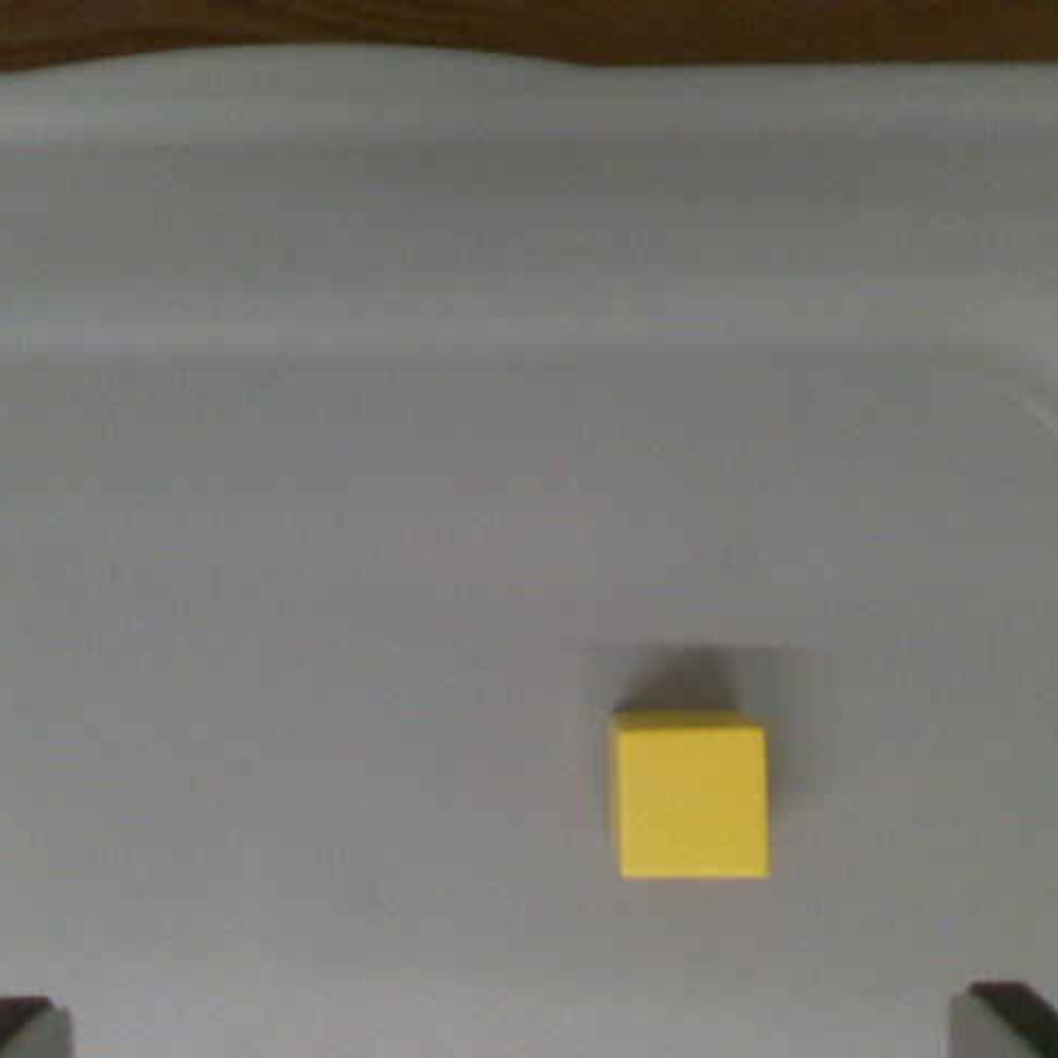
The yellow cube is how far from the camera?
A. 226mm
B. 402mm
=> B.
